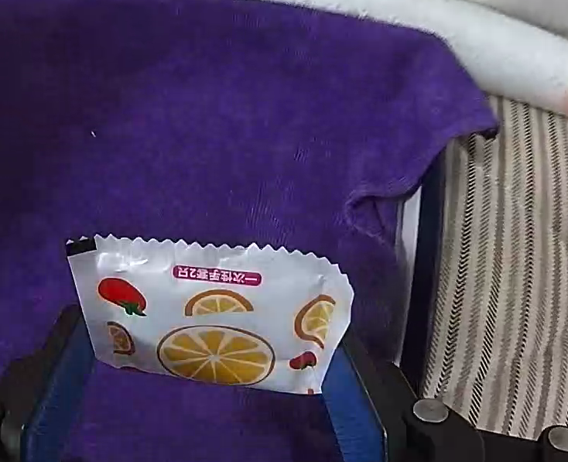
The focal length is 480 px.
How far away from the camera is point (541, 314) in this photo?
0.18 meters

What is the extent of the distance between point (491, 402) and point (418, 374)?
2.15 inches

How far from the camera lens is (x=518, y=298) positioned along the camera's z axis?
18.0 centimetres

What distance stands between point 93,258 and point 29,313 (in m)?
0.08

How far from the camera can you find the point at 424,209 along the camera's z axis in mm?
167

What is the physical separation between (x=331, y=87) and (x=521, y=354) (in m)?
0.13

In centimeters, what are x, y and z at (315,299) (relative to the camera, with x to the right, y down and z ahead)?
(0.7, 1.4, 9.9)

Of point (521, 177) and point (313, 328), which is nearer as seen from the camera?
point (313, 328)

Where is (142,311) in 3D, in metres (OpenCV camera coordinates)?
(-0.031, 0.018, 0.103)

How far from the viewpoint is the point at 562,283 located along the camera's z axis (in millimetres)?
183

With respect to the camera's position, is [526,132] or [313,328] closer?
[313,328]

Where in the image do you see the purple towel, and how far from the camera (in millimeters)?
(79, 149), 185 millimeters

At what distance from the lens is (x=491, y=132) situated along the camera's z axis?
17.3 cm

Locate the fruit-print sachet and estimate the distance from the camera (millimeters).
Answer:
[211,313], 101 millimeters

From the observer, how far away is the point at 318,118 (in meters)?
0.19

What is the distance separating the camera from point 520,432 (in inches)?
6.26

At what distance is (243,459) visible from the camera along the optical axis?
140mm

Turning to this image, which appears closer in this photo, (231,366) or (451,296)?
(231,366)

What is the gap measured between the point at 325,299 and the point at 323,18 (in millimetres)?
129
